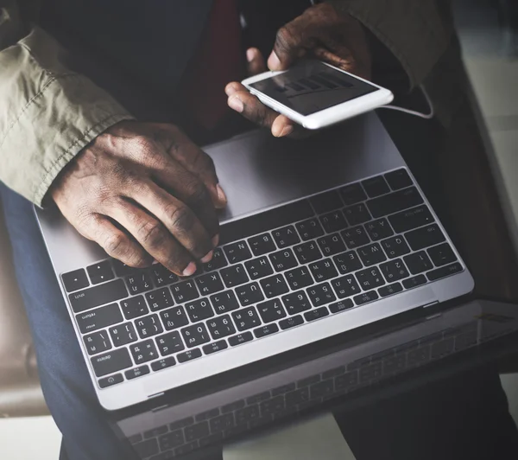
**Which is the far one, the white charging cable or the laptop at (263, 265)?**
The white charging cable

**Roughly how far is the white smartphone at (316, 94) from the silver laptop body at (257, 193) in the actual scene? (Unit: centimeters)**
9.3 centimeters

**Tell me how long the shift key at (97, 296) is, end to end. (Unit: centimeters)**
4.1 centimeters

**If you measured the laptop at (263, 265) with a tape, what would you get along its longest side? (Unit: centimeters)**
27.1 centimeters

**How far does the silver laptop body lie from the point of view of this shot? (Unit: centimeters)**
71.0 centimeters

